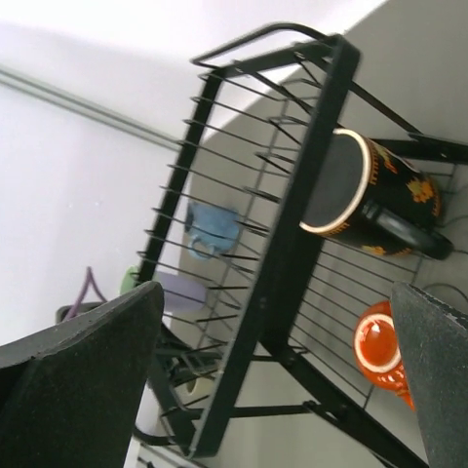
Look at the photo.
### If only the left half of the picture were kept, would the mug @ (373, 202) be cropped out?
yes

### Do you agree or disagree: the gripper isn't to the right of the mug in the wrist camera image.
agree

